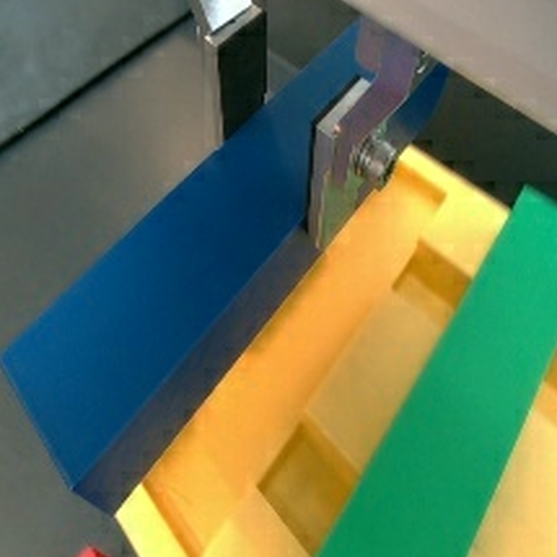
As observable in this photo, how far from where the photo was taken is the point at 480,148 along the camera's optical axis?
29.9 centimetres

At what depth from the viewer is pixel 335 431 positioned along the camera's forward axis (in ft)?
0.60

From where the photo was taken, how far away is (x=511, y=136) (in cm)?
27.8

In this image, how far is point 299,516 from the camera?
18.9 cm

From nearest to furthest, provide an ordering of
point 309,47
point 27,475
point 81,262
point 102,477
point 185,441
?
point 102,477 < point 185,441 < point 27,475 < point 81,262 < point 309,47

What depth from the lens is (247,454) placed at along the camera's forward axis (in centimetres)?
18.8

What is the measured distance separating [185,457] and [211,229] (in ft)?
0.30

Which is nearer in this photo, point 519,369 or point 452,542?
point 452,542

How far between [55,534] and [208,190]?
17.2 cm

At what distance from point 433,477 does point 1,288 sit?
0.966ft

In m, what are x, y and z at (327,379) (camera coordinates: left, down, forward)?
(-0.023, 0.036, 0.194)

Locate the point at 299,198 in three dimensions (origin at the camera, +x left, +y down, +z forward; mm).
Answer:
(-7, -22, 147)

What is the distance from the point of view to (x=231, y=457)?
0.19 metres

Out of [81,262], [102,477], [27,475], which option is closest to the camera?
[102,477]

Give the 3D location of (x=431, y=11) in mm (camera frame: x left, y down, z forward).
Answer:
(-25, -33, 66)

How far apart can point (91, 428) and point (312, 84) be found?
0.434 feet

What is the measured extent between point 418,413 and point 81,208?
0.28 meters

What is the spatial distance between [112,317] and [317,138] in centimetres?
7.5

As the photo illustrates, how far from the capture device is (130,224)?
0.31 m

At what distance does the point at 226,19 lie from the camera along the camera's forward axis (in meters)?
0.14

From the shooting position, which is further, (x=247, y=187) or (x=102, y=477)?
(x=247, y=187)

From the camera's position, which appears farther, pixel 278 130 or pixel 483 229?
pixel 483 229

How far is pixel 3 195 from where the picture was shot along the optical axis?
325 mm
